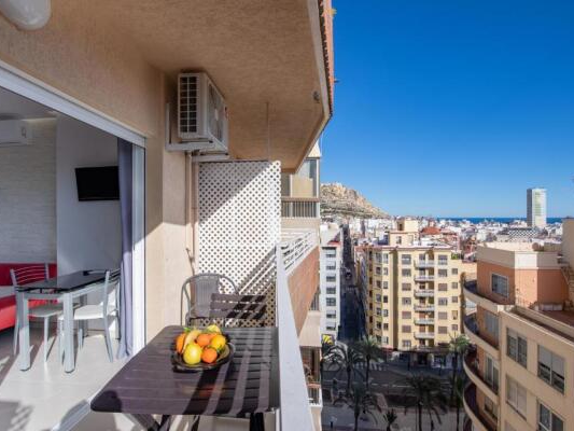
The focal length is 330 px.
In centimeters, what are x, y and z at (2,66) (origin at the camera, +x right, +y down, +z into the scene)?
(-147, -77, 164)

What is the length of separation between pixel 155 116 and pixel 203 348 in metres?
2.60

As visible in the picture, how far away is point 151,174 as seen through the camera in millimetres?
3451

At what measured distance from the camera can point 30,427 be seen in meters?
2.25

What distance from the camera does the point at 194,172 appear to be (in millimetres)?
4603

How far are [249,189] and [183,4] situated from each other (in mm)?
2653

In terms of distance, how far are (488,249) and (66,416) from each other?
15431mm

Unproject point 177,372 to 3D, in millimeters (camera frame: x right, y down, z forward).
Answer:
(-574, 814, 1707)

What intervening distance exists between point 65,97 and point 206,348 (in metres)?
1.82

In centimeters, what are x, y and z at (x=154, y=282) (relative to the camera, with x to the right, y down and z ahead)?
(-140, 71, 344)

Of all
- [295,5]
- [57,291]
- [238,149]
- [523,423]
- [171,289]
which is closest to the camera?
[295,5]

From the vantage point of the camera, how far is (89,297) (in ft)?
14.2

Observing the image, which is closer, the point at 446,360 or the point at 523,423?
the point at 523,423

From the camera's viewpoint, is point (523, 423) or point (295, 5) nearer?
point (295, 5)

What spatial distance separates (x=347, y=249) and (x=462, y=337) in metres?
33.7

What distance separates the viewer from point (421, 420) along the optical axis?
20217mm

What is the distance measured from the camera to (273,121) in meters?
5.45

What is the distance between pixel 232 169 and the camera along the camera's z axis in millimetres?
4774

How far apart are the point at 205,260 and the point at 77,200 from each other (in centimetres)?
193

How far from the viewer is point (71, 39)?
208cm

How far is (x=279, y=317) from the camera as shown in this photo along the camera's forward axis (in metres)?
1.26

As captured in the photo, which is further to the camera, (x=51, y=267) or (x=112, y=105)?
(x=51, y=267)

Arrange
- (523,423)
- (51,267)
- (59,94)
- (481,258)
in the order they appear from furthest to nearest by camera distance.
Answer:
(481,258), (523,423), (51,267), (59,94)
